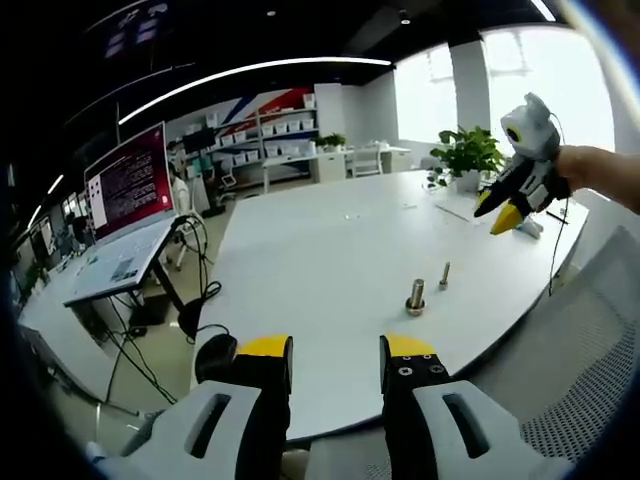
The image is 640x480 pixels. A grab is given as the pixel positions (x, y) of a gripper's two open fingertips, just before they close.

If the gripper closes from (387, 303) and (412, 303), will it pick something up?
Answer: No

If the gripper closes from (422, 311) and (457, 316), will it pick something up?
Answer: No

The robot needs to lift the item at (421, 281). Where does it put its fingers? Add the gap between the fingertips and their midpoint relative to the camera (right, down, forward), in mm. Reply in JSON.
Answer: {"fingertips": [[400, 293], [432, 300]], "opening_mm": 59, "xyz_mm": [143, 87, 334]}

